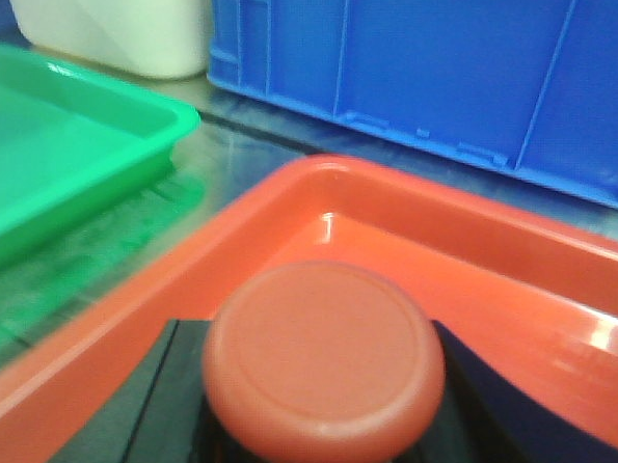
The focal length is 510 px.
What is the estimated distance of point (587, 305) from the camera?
10.07 inches

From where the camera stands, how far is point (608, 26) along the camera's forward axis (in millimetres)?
285

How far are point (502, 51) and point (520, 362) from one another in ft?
0.641

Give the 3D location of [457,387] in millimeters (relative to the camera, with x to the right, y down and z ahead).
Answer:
(26, 27, 91)

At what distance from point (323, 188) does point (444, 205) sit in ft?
0.226

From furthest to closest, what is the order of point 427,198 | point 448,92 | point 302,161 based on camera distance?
point 448,92, point 302,161, point 427,198

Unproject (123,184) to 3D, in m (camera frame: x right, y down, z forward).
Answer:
(-0.110, -0.028, 0.305)

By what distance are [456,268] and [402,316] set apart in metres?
0.198

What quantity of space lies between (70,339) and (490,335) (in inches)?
7.01

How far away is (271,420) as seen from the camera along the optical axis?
0.238ft

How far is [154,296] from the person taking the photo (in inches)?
8.25

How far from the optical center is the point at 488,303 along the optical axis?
25.6 centimetres

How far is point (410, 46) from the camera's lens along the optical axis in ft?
1.143

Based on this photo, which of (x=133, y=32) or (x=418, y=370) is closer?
(x=418, y=370)

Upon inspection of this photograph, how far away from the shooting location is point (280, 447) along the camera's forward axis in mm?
72

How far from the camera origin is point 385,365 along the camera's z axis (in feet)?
0.262

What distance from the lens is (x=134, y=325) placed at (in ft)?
0.664

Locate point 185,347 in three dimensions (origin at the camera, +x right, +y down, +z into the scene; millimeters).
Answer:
(-24, 23, 100)

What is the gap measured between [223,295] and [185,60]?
0.974ft

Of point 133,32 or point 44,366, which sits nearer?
point 44,366

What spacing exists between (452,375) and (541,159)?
0.947ft

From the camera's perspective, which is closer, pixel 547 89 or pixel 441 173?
pixel 547 89

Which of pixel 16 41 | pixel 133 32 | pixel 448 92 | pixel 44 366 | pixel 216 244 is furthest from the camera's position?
pixel 16 41
